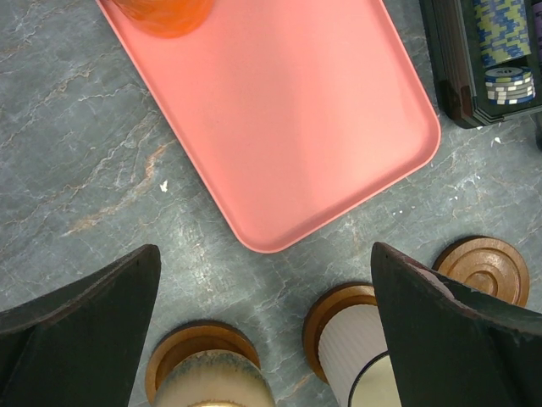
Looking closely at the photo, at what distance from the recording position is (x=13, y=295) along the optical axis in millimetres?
324

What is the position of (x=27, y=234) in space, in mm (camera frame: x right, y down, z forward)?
(-217, 27, 321)

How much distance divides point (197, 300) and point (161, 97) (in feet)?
0.623

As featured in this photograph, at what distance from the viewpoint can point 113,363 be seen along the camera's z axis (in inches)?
4.02

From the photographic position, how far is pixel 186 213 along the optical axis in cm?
33.8

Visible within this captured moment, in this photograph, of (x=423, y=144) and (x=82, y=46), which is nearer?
(x=82, y=46)

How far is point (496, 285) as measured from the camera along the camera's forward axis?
0.379m

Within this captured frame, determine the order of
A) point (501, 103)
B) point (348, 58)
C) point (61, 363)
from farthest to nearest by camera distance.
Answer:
point (348, 58)
point (501, 103)
point (61, 363)

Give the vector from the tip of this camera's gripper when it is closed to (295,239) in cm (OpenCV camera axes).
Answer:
(2.6, 1.4, 19.0)

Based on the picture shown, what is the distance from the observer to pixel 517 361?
61 mm

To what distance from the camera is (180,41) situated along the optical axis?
320 millimetres

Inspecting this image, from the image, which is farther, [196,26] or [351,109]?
[351,109]

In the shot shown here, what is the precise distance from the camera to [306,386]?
0.371 meters

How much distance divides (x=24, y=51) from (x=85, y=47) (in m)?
0.050

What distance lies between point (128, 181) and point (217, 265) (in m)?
0.112

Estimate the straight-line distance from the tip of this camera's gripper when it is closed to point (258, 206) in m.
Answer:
0.195

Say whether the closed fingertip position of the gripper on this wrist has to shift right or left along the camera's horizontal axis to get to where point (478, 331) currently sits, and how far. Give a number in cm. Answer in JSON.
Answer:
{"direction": "right", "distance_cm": 4.4}

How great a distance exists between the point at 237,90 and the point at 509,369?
1.005 feet

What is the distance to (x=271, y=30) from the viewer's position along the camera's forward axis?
330 millimetres

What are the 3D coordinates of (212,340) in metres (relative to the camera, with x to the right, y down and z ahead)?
(-0.054, 0.127, 0.337)

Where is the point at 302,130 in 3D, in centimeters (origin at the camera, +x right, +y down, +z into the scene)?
(2.9, -6.8, 34.2)

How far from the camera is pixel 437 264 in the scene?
14.56 inches

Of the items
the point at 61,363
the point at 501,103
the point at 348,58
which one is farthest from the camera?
the point at 348,58

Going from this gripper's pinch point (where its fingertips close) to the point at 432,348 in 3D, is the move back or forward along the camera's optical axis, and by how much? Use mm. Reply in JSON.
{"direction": "back", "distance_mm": 56}

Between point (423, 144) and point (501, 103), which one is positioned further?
point (423, 144)

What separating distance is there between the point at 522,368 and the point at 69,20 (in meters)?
0.376
